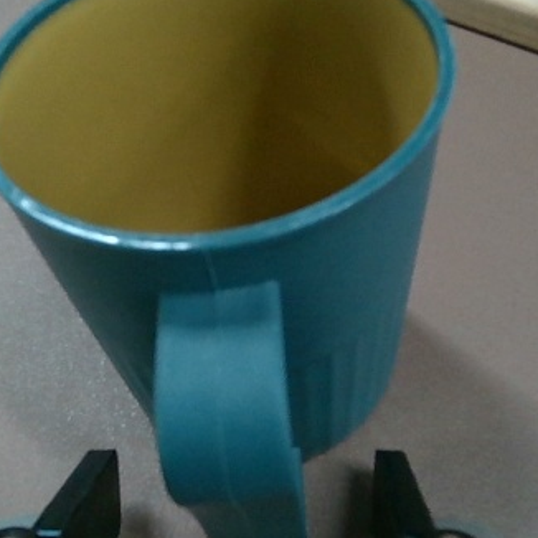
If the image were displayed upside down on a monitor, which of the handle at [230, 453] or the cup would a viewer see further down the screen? the cup
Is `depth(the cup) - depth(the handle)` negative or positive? positive
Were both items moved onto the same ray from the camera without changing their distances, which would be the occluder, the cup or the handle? the handle
